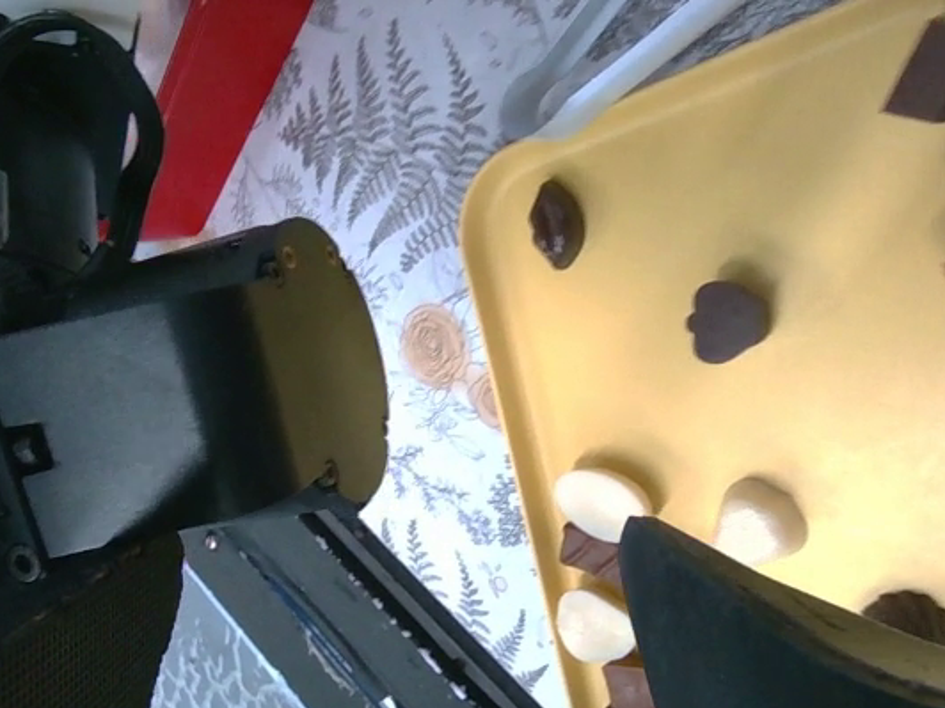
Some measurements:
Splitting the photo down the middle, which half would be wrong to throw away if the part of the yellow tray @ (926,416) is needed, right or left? right
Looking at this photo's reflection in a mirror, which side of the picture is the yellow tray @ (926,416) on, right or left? left
